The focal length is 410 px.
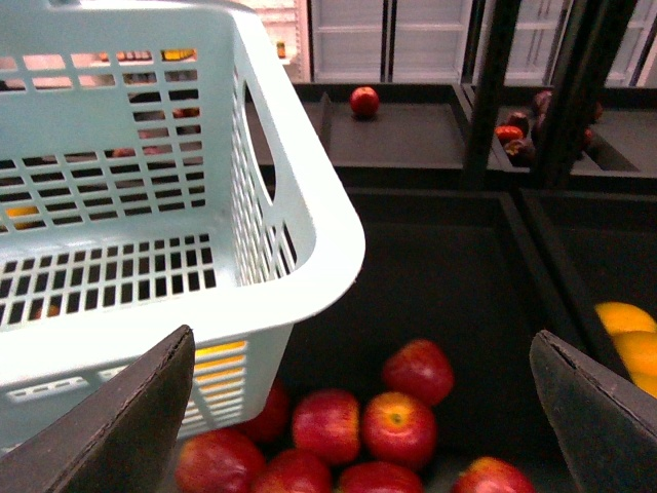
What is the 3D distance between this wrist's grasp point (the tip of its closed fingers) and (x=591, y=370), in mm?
49

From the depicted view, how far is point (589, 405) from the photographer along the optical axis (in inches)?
3.14

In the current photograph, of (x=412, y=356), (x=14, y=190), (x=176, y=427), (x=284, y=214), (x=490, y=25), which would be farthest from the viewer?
(x=490, y=25)

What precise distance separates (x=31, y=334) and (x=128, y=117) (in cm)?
25.2

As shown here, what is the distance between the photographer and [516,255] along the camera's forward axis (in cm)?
68.6

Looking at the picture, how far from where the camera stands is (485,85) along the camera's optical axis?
0.708m

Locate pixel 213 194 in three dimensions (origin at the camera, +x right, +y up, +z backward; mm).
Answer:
(-107, 52, -376)

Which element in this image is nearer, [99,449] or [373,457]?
[99,449]

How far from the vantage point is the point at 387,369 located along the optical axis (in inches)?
18.41

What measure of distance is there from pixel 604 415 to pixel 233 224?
0.324 m

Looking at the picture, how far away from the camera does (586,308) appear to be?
1.754 ft

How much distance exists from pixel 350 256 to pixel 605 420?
83 millimetres

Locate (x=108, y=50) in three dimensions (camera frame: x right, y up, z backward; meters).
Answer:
(-0.155, 0.141, -0.285)

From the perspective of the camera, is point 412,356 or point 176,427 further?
point 412,356

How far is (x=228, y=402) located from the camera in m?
0.260

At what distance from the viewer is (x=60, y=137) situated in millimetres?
311

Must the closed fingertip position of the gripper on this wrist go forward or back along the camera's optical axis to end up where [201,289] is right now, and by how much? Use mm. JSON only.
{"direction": "forward", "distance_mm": 248}

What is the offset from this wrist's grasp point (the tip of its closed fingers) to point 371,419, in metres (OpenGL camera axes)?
(0.034, -0.143, -0.301)

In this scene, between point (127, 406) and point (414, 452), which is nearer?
point (127, 406)

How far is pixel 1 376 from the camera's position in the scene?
0.338 feet

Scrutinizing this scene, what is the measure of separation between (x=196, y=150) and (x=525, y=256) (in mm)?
539

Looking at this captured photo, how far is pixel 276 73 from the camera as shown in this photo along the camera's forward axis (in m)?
0.229

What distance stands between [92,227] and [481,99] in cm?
65.3

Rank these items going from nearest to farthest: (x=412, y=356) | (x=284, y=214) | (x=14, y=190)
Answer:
(x=284, y=214)
(x=14, y=190)
(x=412, y=356)

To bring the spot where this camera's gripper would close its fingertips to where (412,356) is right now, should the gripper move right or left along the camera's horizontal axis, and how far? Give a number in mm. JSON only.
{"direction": "right", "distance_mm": 87}

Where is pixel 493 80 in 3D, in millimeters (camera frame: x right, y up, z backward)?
(285, 296, -703)

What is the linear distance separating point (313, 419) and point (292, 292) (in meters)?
0.306
